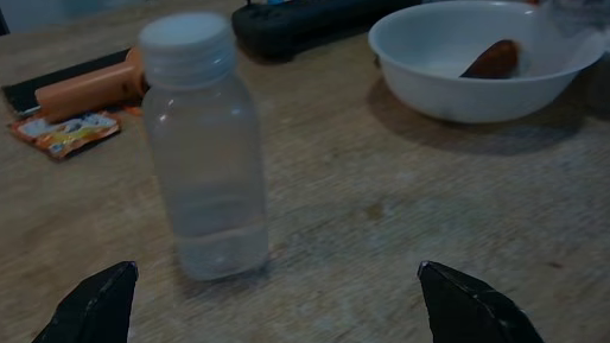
Edge to edge, how wide is the white cap at <188, 45>?
A) 0.7 inches
B) 6.3 inches
C) 3.0 inches
D) 1.4 inches
D)
how far away is the white cap at <188, 45> from the camera in this shot
A) 1.3 inches
B) 2.2 inches
C) 4.0 inches
D) 7.1 inches
D)
